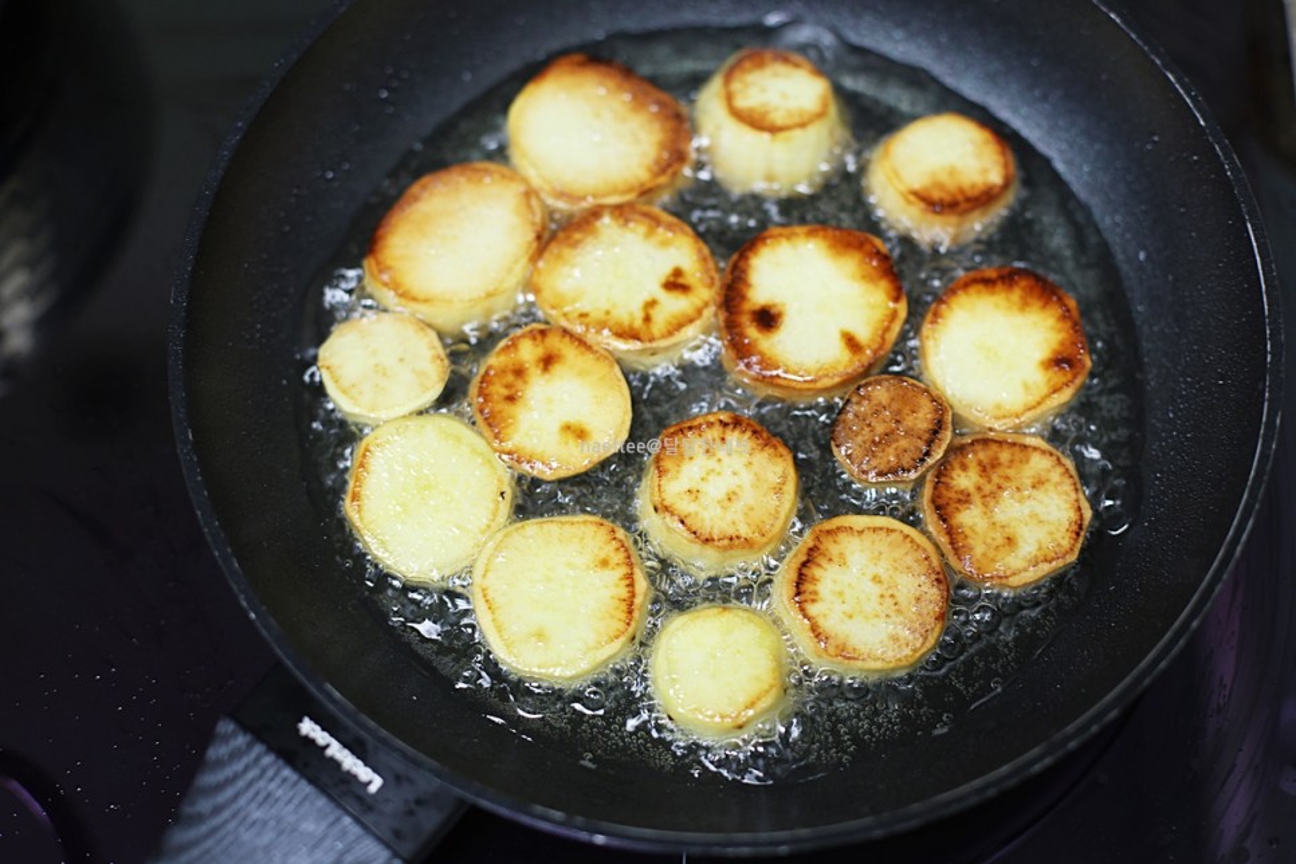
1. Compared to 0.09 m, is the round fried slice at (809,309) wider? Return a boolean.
False
